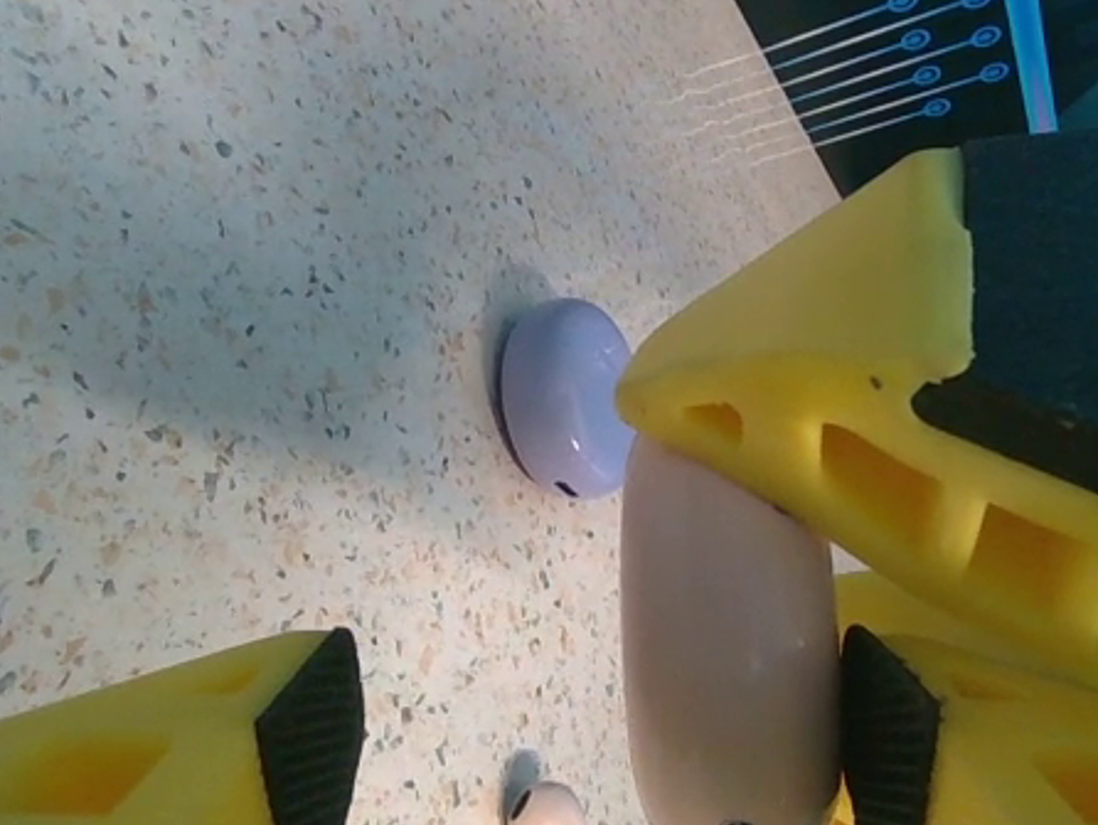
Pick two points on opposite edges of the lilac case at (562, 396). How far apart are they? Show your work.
Real size ≈ 4.6 cm
Edges: (560, 299), (565, 493)
Size in pixels = √((565 − 560)² + (493 − 299)²) = 194 px
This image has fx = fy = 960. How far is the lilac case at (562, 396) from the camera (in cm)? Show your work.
Distance = focal length × real size ÷ size in pixels = 960 × 4.6 ÷ 194 = 22.8 cm
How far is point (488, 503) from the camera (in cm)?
21.2
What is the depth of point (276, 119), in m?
0.18
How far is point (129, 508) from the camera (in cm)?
13.2
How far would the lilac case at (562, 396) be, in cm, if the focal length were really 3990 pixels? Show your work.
Distance = focal length × real size ÷ size in pixels = 3990 × 4.6 ÷ 194 = 94.6 cm
